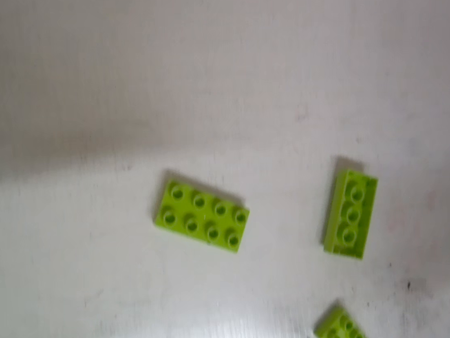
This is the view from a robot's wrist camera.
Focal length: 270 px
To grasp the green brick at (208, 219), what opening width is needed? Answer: Best guess: 30 mm.
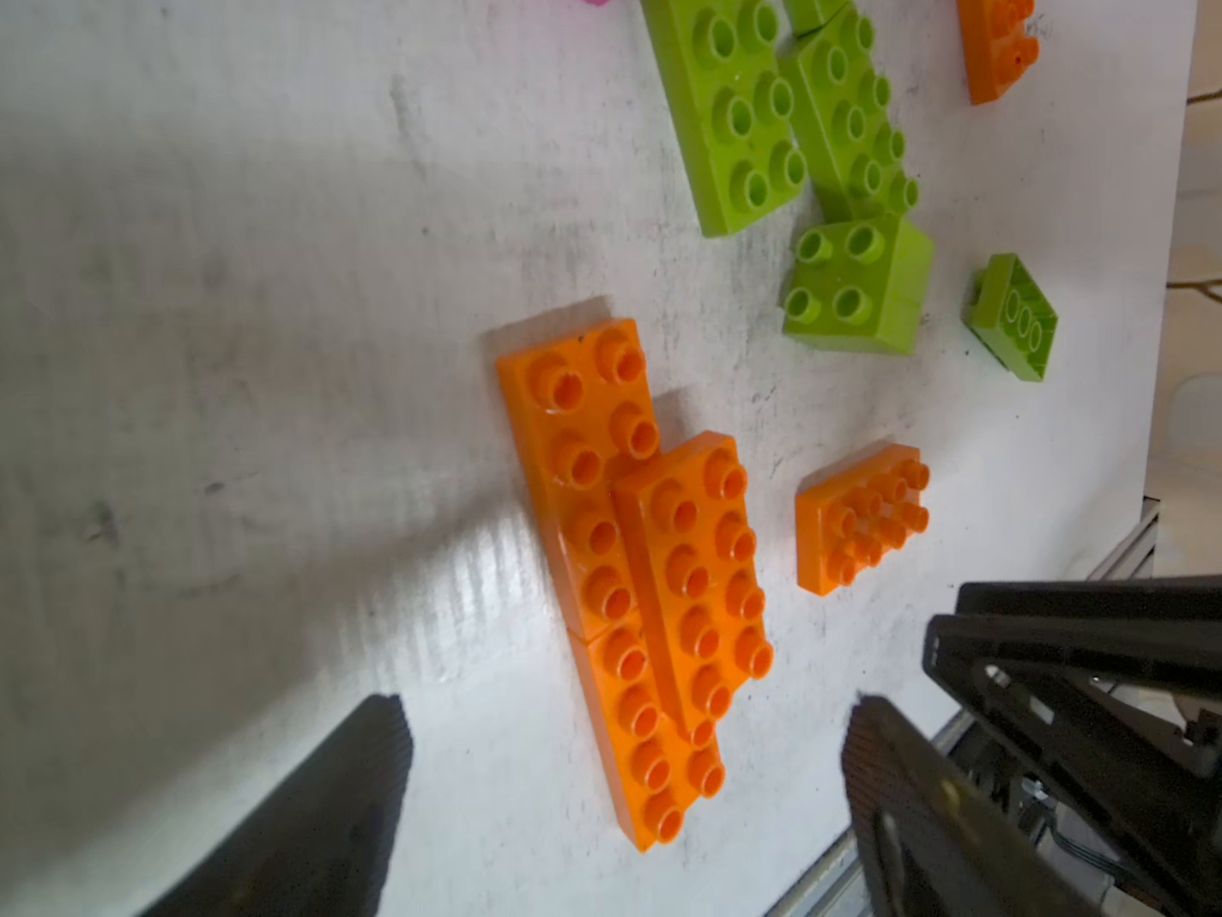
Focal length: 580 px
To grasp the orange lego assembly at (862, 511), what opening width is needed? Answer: Best guess: 31 mm.
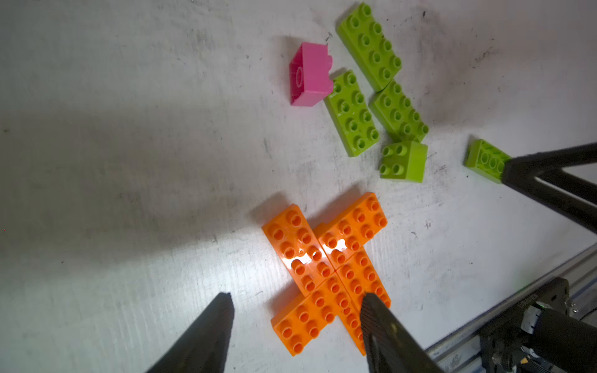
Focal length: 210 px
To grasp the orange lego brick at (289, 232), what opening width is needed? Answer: Best guess: 31 mm.
